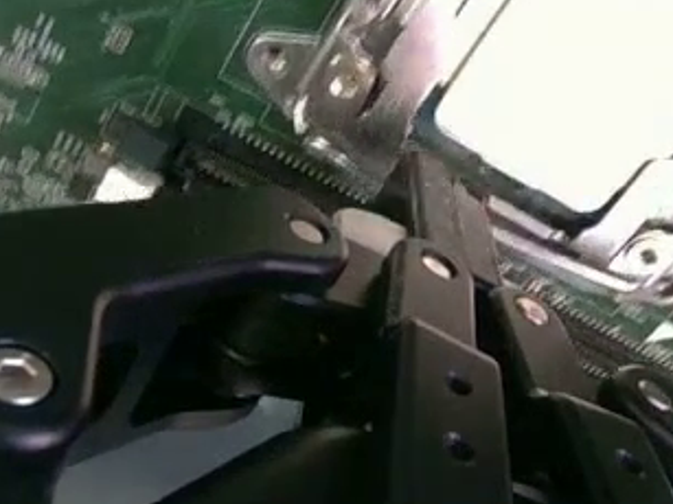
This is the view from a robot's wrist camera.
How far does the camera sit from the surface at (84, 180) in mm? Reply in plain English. The distance between the camera and the surface at (84, 180) comes out to 172 mm.
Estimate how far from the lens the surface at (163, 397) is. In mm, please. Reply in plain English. As far as I can tell, the surface at (163, 397) is 105 mm from the camera.
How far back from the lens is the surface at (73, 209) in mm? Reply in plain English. The scene depth at the surface at (73, 209) is 94 mm.
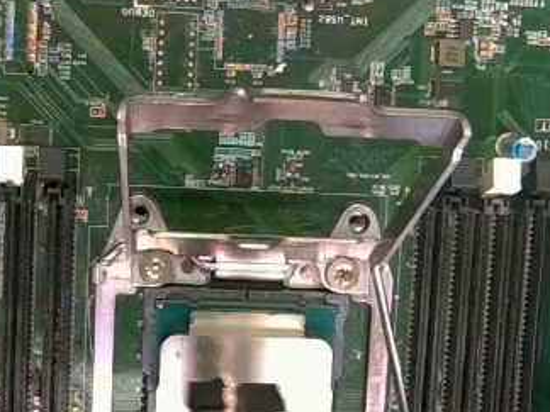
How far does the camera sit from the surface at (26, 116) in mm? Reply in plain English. The distance between the camera and the surface at (26, 116) comes out to 162 mm.
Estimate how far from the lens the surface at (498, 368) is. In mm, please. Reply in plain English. As far as I can tell, the surface at (498, 368) is 186 mm from the camera.
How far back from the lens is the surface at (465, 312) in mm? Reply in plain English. The scene depth at the surface at (465, 312) is 184 mm.
